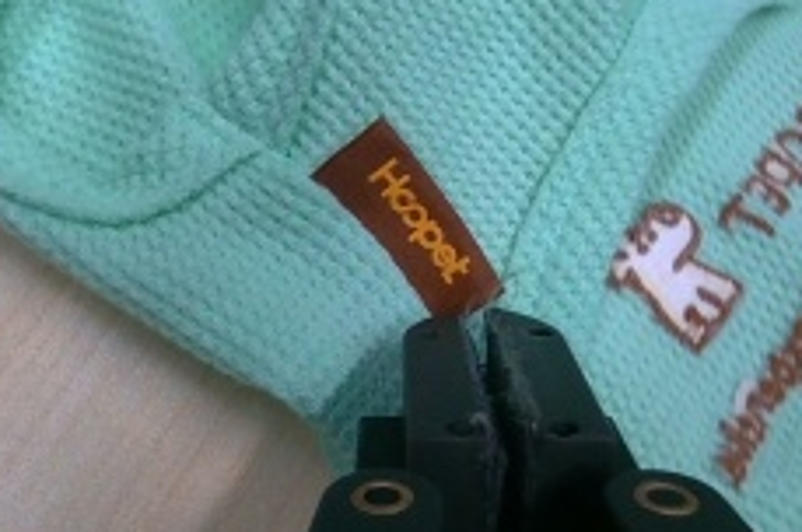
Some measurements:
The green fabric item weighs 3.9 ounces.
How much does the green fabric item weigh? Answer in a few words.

3.9 ounces

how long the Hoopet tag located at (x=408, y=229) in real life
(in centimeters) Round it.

Probably 3 cm.

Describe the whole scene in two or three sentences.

A mint green textured fabric item lies on a pale wooden surface. It has a brown tag reading "Hoopet" in yellow-orange letters, and a white animal design with brown lettering on the right. Black gripper jaws reach in from the bottom, with their tips at the lower end of the tag.

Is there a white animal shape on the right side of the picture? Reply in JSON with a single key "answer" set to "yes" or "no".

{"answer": "yes"}

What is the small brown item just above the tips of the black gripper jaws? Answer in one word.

Tag

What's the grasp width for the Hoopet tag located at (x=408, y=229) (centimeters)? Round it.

Probably around 1 cm.

